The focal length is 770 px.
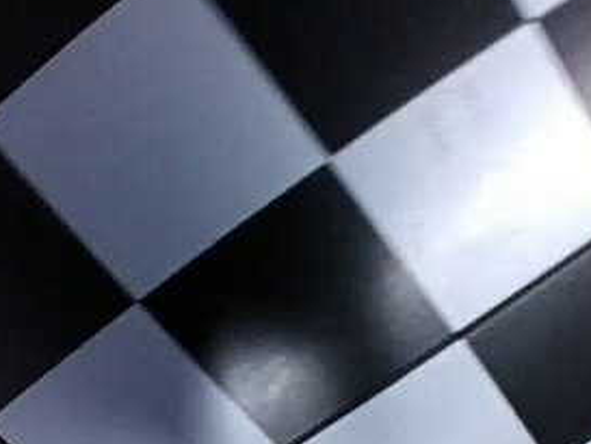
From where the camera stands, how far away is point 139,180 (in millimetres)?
96

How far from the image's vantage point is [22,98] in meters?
0.09

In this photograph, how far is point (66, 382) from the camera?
0.10 metres

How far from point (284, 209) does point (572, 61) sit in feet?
0.14

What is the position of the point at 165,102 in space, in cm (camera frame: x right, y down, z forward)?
(-1.6, -1.5, 9.3)

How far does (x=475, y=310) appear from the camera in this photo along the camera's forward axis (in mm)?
106

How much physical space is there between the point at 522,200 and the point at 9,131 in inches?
2.66

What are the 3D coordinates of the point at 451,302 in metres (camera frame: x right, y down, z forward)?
(0.022, 0.011, 0.105)

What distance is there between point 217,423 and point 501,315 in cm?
4.4

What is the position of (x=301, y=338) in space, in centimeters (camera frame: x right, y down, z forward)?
(0.1, 1.6, 10.5)

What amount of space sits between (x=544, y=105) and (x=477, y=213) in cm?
1.7

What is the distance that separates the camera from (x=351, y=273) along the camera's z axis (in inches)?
4.03

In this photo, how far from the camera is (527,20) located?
9.3 centimetres

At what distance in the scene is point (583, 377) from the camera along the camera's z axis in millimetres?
111

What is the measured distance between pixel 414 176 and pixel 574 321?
0.113 feet

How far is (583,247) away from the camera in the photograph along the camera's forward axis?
0.343ft

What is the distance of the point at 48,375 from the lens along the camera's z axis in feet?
0.34

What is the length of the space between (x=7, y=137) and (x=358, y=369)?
57mm
